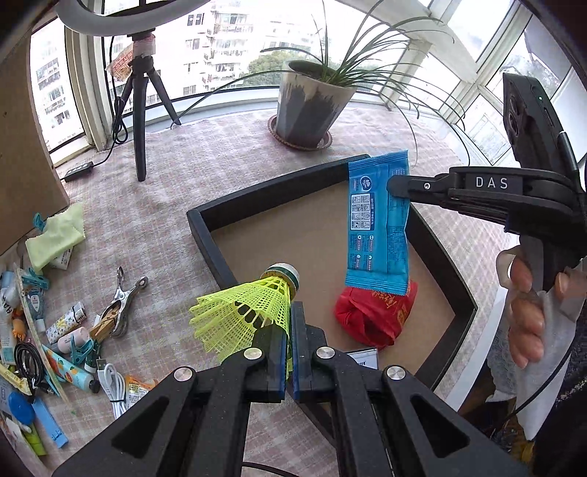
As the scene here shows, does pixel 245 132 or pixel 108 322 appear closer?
pixel 108 322

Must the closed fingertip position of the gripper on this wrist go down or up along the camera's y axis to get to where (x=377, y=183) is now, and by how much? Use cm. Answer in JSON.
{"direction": "up", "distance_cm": 9.8}

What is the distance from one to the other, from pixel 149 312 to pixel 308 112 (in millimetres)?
348

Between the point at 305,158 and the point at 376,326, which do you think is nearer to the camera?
the point at 376,326

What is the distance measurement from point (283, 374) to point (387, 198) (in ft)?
0.61

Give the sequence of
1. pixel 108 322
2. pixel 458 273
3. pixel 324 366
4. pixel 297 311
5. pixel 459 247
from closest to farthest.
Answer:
pixel 324 366, pixel 297 311, pixel 108 322, pixel 458 273, pixel 459 247

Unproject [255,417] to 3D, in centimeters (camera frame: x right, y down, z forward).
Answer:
(-3.6, 17.5, 18.4)

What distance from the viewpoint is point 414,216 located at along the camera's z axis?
0.33 metres

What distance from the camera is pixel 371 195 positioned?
8.40 inches

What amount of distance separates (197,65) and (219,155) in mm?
265

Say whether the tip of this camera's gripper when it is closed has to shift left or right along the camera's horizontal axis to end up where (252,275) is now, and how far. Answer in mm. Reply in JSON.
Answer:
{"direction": "left", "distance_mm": 43}

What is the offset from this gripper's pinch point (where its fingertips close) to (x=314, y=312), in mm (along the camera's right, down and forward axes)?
(27, 40, 121)

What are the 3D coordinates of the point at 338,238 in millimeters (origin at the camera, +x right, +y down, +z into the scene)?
(66, -13, 307)

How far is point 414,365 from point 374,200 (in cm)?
23.4

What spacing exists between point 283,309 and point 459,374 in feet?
1.24

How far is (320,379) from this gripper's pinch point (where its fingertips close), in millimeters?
64

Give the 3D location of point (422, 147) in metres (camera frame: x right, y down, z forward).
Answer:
(0.412, -0.312, 0.568)

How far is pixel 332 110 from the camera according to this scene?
0.999 ft

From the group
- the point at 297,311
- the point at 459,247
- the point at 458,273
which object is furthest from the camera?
the point at 459,247

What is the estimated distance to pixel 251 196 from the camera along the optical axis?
261 mm

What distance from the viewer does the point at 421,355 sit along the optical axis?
0.854 feet

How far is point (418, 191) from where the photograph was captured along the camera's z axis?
173mm

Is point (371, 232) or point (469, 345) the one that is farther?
point (469, 345)

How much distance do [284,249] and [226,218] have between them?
0.258 ft

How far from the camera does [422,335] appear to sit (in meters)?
0.28

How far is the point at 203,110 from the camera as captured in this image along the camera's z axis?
370 millimetres

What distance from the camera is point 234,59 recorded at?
0.35 metres
